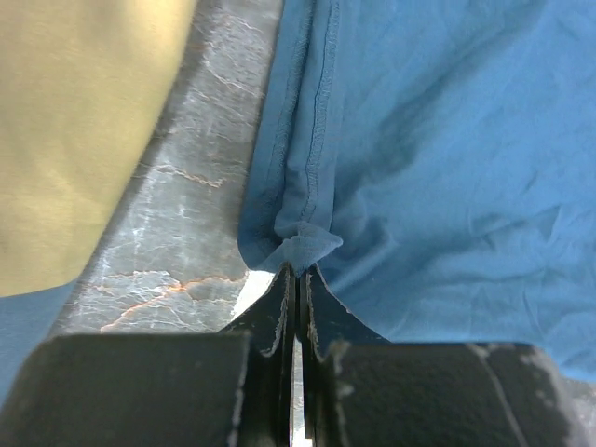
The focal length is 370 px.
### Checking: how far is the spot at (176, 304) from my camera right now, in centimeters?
Depth: 21.8 centimeters.

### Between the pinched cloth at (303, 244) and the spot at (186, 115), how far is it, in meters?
~0.104 meters

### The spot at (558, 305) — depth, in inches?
About 12.1 inches.

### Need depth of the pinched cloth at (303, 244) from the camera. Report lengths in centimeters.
Maybe 14.6 centimeters.

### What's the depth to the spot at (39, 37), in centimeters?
That's 9.6 centimeters.

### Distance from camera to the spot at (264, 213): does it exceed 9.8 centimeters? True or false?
true

